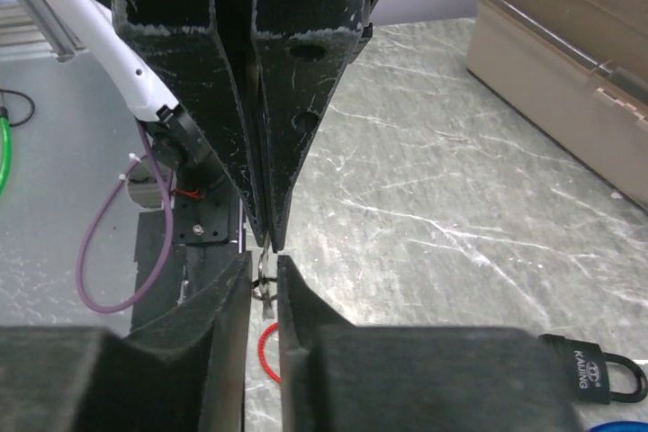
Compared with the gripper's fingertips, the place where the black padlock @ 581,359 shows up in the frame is lower.
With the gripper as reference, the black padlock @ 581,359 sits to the right.
